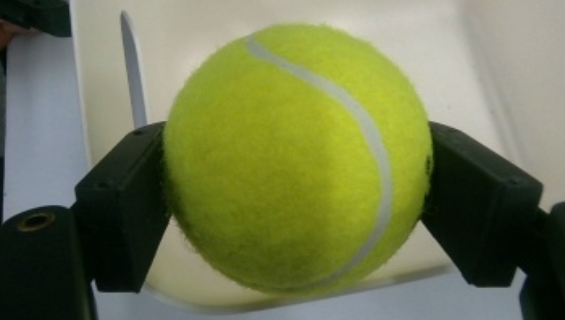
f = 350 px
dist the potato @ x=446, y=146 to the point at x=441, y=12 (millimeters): Not in frame
pixel of the box: x=507, y=47
ball position in the image: x=296, y=155
3D dist the point at x=33, y=267 to the point at x=376, y=84 (millimeters): 73
